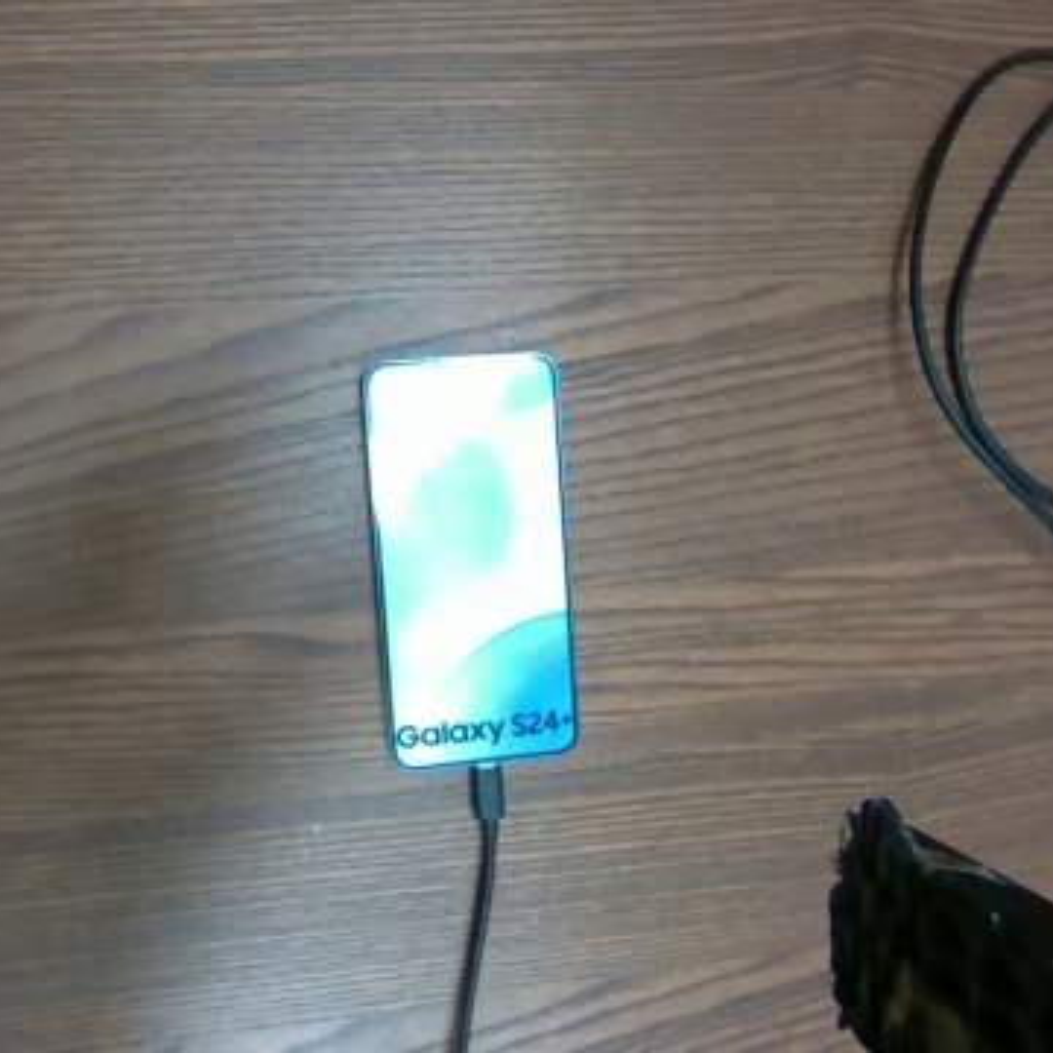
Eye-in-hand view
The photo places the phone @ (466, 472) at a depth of 367 mm.
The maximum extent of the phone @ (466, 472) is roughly 157 mm.
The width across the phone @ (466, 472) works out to 75 mm.
